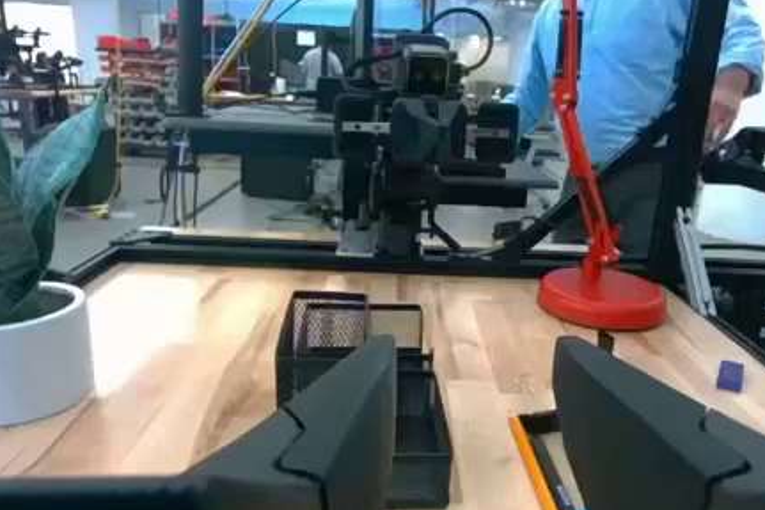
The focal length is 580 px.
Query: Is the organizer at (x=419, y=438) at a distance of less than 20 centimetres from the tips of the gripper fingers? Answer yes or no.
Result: no
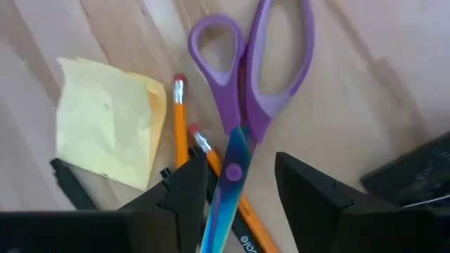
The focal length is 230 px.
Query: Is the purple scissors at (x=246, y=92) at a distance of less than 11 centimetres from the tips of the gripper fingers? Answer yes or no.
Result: yes
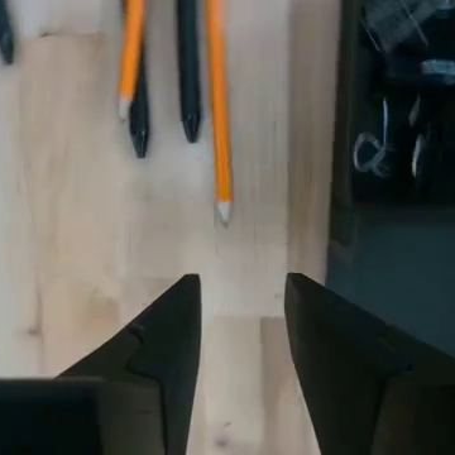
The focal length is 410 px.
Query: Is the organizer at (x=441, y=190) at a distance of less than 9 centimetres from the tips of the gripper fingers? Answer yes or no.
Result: no
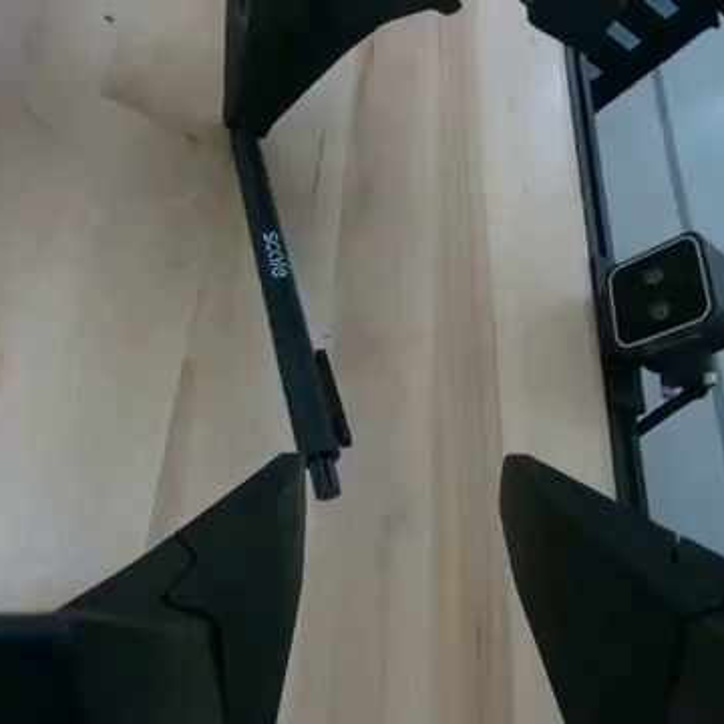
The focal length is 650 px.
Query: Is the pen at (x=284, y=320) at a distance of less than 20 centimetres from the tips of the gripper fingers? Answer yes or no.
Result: yes
